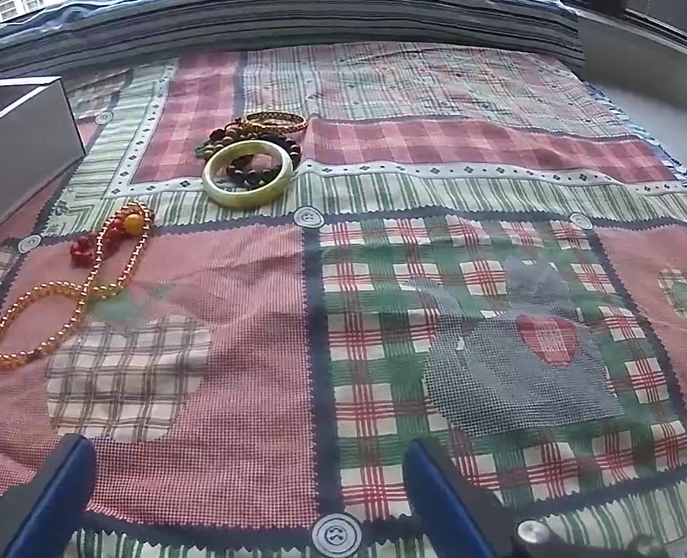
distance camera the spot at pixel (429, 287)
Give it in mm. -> 306 mm
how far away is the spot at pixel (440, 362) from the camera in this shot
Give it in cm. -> 26.1 cm
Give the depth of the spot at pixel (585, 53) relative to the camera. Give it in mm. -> 679 mm
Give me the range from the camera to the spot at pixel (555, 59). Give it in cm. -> 65.4 cm
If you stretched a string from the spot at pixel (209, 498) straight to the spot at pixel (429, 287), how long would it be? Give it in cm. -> 19.3 cm
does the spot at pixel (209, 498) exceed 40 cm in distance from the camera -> No
